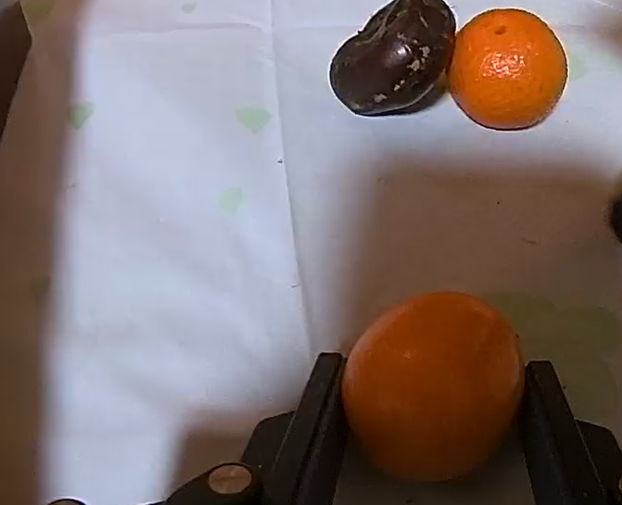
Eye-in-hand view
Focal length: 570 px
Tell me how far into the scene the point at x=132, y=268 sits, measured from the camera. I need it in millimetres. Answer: About 149 mm.
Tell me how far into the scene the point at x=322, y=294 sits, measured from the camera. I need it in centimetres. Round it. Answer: I'd estimate 14 cm.
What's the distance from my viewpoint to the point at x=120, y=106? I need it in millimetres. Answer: I'd estimate 190 mm.
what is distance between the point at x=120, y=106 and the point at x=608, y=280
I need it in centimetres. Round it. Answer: It comes to 17 cm.
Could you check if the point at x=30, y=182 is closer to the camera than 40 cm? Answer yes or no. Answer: Yes
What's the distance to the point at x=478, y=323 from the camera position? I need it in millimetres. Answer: Depth: 103 mm.
